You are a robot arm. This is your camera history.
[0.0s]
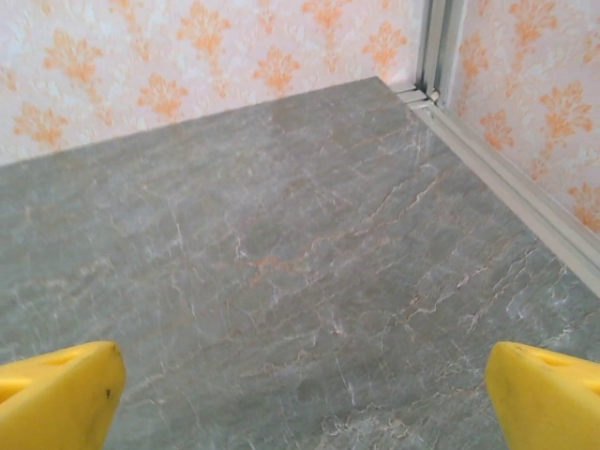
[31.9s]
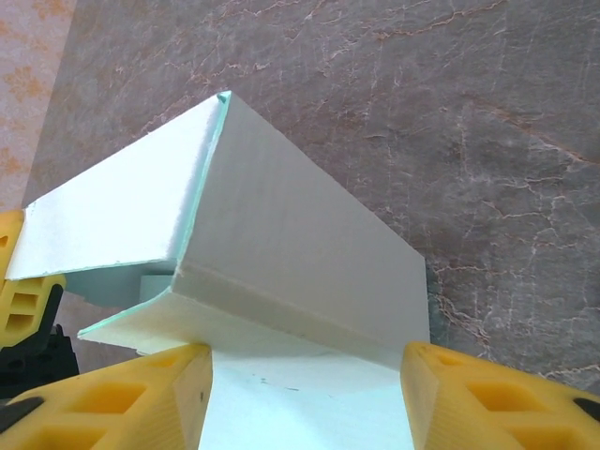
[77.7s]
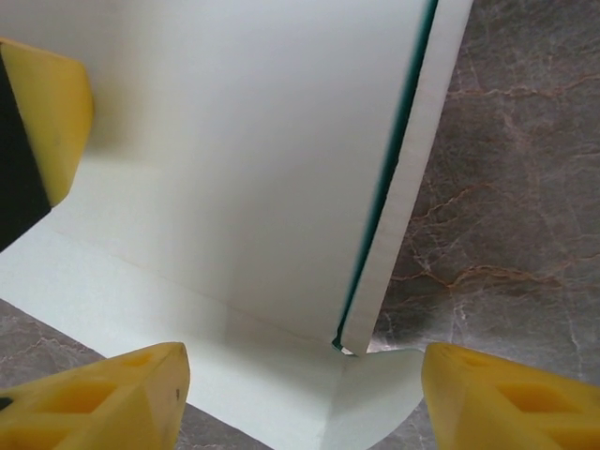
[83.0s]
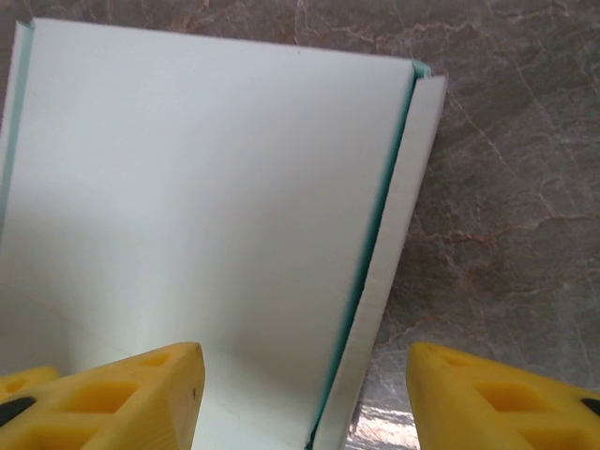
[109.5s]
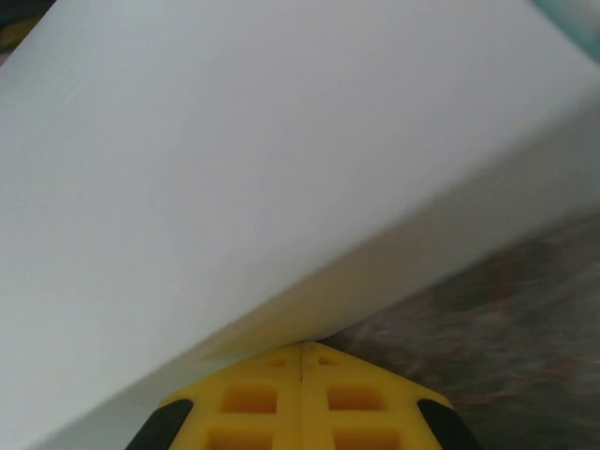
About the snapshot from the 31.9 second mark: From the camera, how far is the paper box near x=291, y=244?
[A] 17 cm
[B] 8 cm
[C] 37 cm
[B] 8 cm
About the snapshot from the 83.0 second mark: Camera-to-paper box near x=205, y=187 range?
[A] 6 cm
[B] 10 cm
[B] 10 cm
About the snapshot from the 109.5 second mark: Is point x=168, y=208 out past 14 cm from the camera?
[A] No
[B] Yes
[A] No
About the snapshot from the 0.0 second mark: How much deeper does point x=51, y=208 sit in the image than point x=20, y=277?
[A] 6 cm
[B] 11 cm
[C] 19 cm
[A] 6 cm
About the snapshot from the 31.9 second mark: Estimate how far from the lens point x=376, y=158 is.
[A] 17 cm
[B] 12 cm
[A] 17 cm
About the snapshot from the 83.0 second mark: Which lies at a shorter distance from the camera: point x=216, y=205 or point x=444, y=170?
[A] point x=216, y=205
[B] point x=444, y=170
[A] point x=216, y=205
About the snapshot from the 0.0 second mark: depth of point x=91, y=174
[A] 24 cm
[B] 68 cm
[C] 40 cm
[C] 40 cm
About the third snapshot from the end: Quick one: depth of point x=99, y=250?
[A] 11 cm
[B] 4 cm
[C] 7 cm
[A] 11 cm
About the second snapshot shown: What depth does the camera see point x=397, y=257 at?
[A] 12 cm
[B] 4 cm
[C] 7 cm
[A] 12 cm
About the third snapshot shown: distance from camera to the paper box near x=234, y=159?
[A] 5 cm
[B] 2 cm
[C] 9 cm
[C] 9 cm
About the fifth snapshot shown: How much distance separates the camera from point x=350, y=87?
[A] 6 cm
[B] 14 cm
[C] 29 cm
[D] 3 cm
[A] 6 cm
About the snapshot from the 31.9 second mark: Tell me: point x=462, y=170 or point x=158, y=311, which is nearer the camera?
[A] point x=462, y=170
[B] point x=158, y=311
[B] point x=158, y=311
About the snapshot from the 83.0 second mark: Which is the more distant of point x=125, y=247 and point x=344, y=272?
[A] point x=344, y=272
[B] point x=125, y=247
[B] point x=125, y=247
